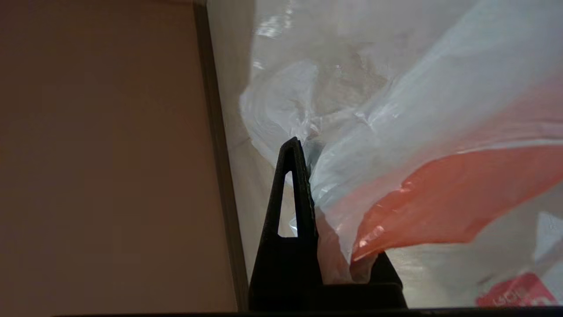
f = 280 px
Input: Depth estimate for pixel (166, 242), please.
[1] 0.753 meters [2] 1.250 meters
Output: 1
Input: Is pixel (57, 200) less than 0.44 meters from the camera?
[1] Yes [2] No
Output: 2
